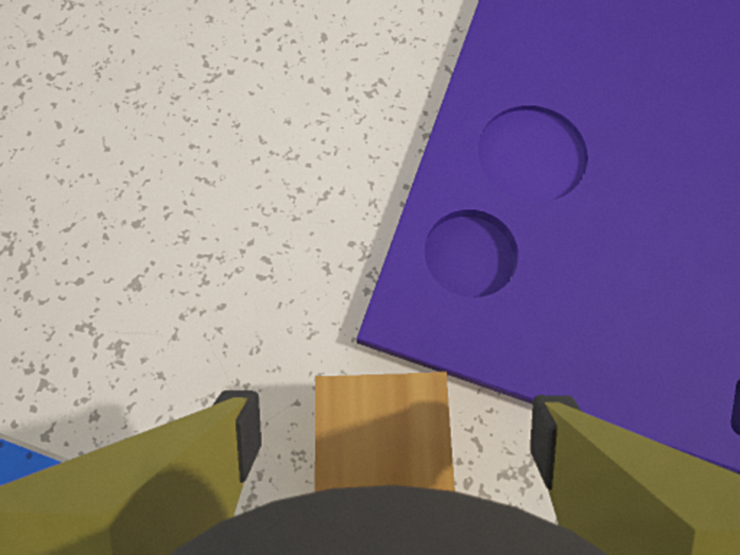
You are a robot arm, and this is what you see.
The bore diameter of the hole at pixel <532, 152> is 4 cm.
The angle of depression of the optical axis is 72°.
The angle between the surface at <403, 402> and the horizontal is 0°.
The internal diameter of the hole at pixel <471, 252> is 3 cm.
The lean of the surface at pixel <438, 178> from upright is 90°.
